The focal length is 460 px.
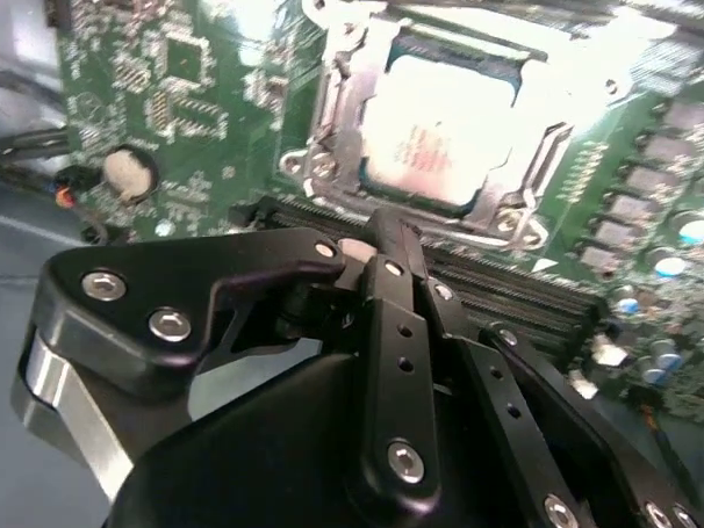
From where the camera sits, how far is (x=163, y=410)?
0.072m

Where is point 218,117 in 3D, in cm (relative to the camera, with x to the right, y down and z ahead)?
(-5.0, -5.5, 17.3)

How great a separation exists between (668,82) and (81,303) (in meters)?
0.164

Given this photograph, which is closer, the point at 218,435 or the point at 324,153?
the point at 218,435

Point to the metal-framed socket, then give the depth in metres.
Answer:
(323,114), 0.159 metres

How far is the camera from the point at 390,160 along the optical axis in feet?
0.525

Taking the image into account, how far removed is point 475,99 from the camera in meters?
0.143

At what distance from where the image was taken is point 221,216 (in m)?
0.196

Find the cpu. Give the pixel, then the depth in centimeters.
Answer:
(435,138), 15.2 centimeters

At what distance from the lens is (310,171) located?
171mm

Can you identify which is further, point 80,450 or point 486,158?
point 486,158

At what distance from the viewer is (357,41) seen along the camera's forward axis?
14.4 cm

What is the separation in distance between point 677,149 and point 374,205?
9.9 cm

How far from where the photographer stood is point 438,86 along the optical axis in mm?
144

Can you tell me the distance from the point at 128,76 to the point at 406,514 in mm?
178

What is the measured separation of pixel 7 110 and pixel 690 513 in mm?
281

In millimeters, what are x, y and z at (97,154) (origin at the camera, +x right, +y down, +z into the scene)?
(-108, -46, 194)

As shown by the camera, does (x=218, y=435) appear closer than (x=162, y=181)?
Yes

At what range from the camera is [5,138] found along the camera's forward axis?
209 mm
